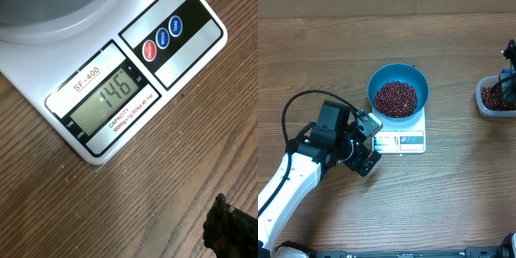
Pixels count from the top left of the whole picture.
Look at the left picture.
### Moving forward 0.06 m along where it's aimed, does the hand stay short of the scale at (107, 79)? Write 1 for yes and 0 for no.
1

### camera view, up or down, to get the fingers pointed at the scale at (107, 79)
up

### How far left or right should I steer the arm to line up with the scale at (107, 79)?
0.005 m right

